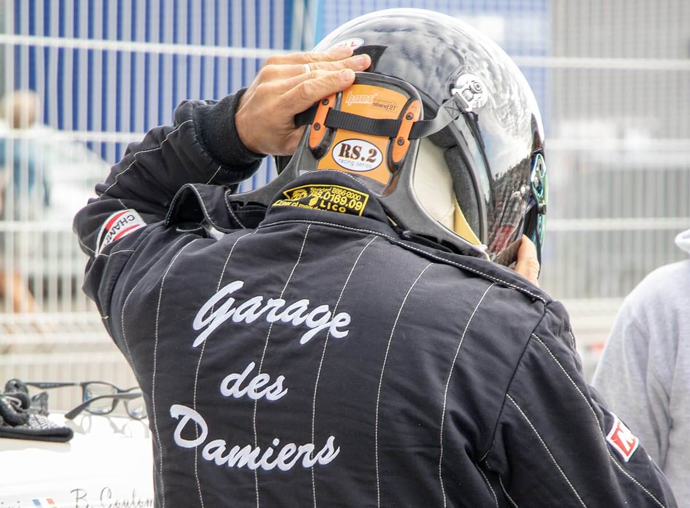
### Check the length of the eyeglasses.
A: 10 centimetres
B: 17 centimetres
B

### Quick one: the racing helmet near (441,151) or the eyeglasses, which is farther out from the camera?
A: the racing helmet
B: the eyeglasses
B

